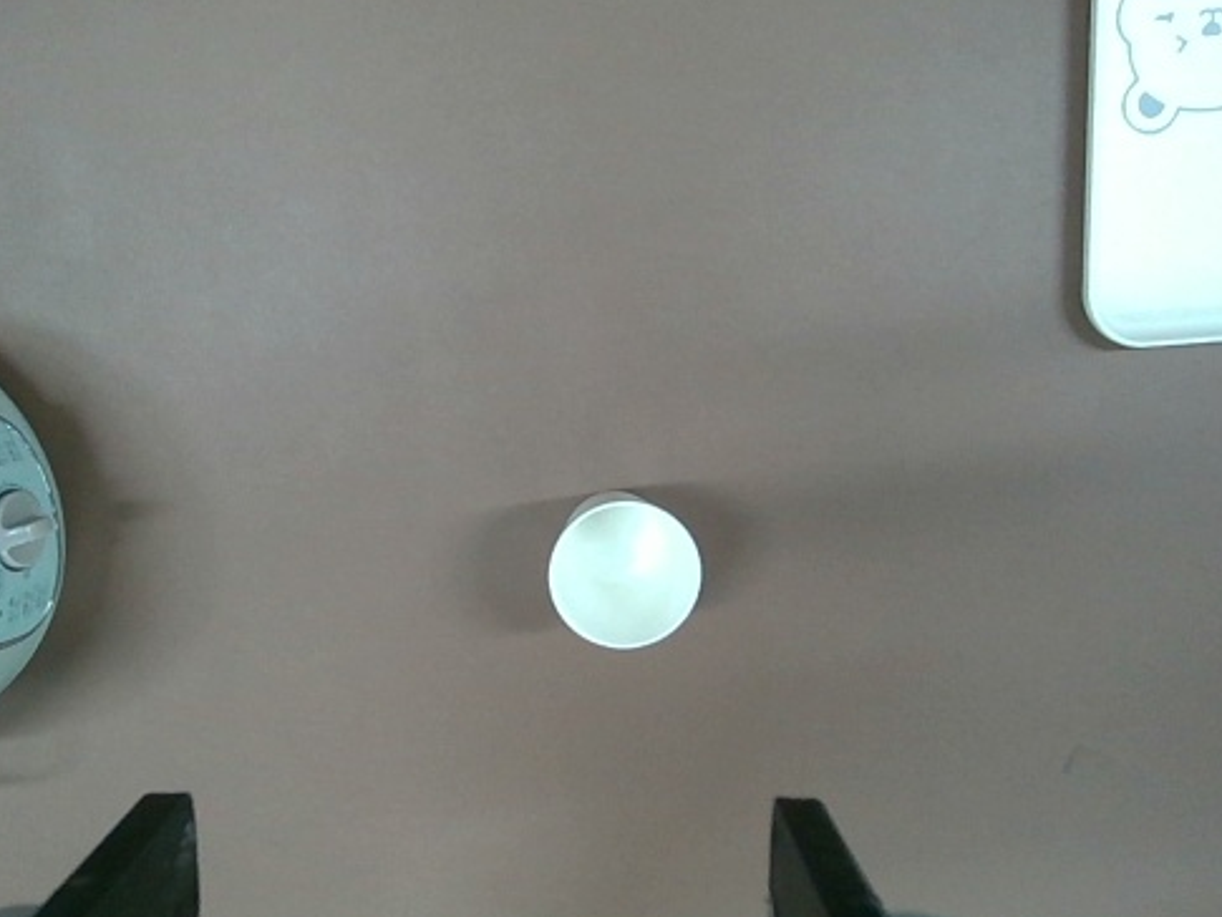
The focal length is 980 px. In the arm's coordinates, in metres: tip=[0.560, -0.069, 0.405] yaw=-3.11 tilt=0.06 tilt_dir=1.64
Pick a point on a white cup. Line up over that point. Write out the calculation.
White cup: at (623, 570)
Spot straight below the gripper: (525, 485)
Gap right in the picture: about 0.050 m
Gap up in the picture: about -0.033 m
Picture right, in the arm's axes = (cos(yaw), sin(yaw)) = (cos(-3.11), sin(-3.11)) = (-1.000, -0.032)
Picture up, in the arm's axes = (-sin(yaw), cos(yaw)) = (0.032, -1.000)
Move = gap right * picture right + gap up * picture up = 0.050 * (-1.000, -0.032) + (-0.033) * (0.032, -1.000) = (-0.051, 0.031) m
Goal = tip + move = (0.560, -0.069) + (-0.051, 0.031) = (0.509, -0.038) m
Length of the move = sqrt((-0.051)^2 + 0.031^2) = 0.060 m
Lined up to begin with (within 0.02 m)? 0.060 >= 0.02, so no
